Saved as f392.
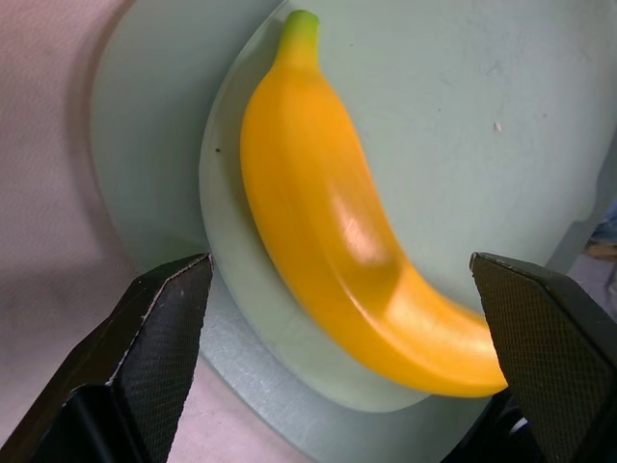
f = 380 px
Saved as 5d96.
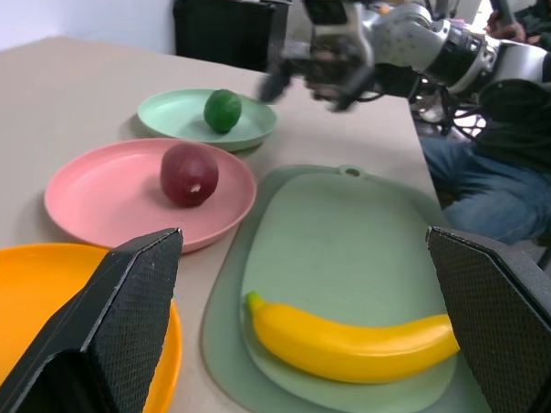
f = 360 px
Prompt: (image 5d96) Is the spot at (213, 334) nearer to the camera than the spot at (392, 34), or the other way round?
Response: The spot at (213, 334).

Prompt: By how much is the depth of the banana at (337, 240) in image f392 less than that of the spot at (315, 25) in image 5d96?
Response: 0.24 metres.

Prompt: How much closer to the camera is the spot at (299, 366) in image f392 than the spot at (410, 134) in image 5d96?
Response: 0.50 metres.

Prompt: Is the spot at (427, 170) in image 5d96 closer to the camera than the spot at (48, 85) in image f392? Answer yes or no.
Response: No.

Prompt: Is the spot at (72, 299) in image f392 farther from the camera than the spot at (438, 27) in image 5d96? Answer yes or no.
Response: No.

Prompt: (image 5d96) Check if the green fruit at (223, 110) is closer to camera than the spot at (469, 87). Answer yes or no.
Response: No.

